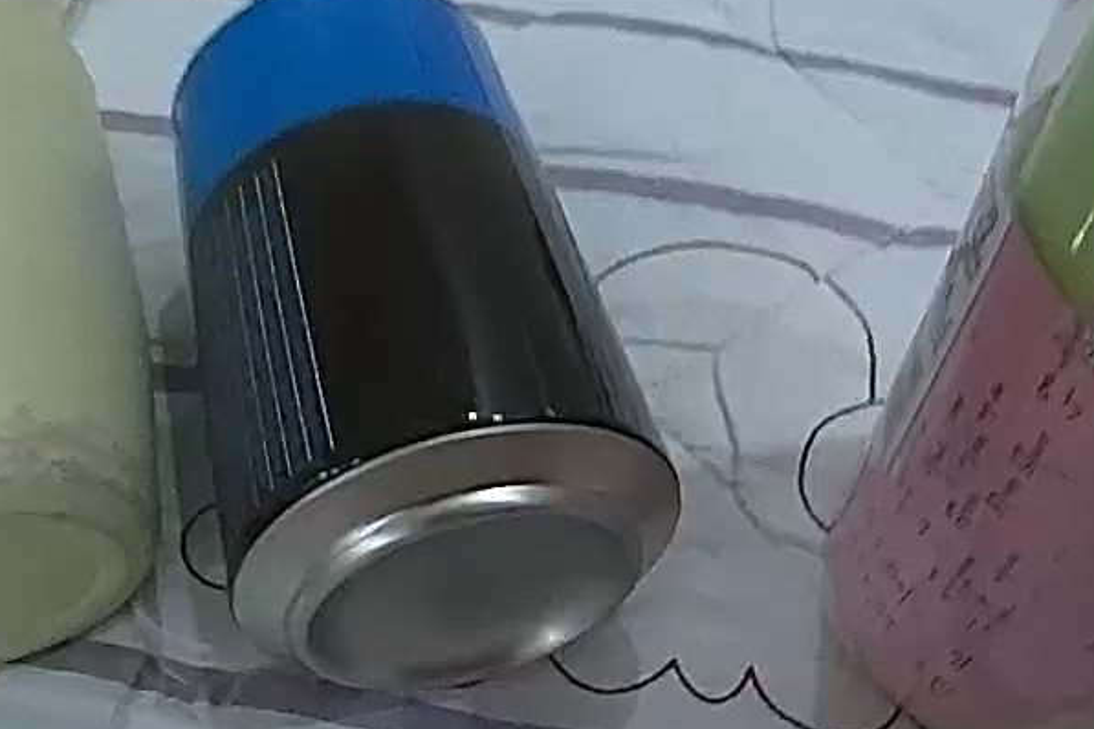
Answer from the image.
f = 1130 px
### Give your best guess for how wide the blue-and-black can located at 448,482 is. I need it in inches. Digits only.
2

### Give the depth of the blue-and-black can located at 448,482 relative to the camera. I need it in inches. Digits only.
5

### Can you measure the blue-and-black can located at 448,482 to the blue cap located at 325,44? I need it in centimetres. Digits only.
9

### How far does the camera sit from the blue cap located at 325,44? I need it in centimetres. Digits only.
17

